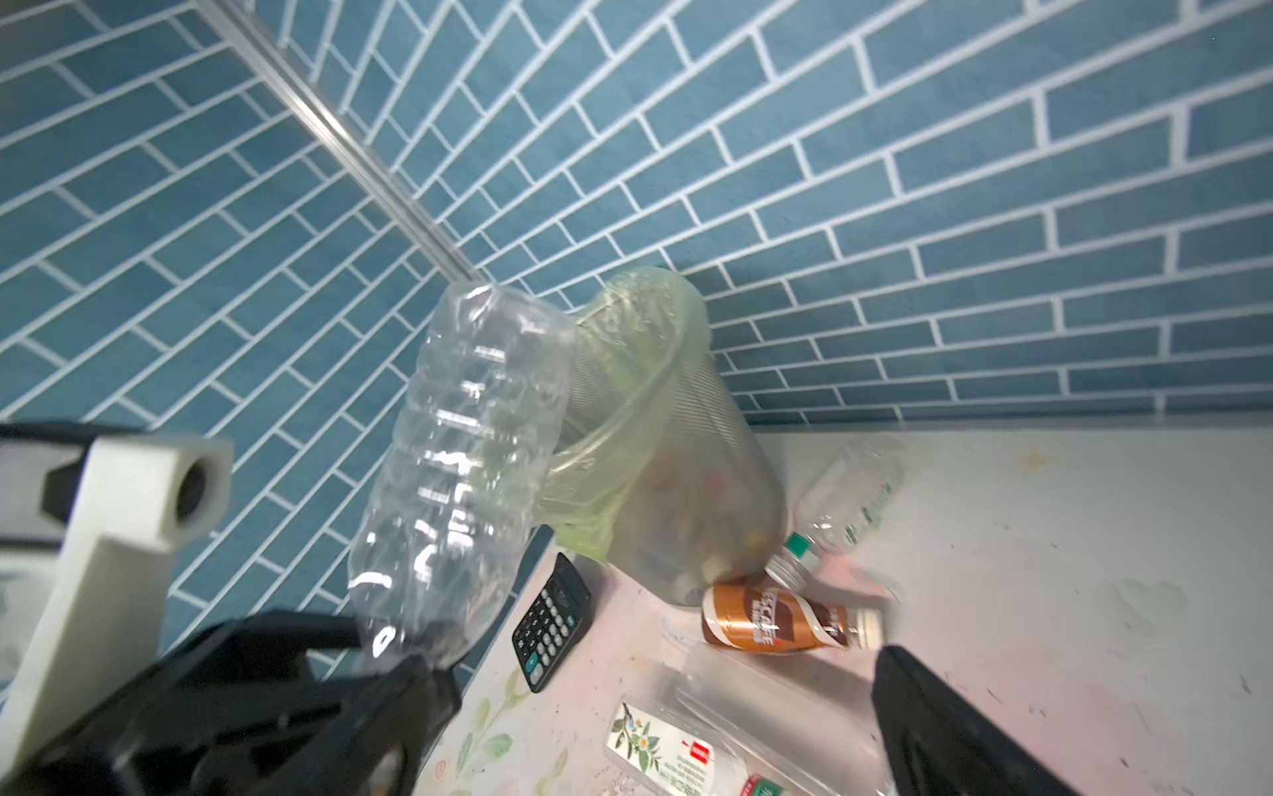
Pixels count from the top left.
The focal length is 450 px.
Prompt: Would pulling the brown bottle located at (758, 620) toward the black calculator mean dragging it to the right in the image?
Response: no

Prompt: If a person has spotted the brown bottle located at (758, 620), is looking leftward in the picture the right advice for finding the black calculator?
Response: yes

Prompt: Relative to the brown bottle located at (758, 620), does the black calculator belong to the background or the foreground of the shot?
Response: the background

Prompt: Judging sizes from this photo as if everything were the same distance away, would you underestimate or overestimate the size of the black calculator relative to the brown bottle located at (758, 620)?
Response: underestimate

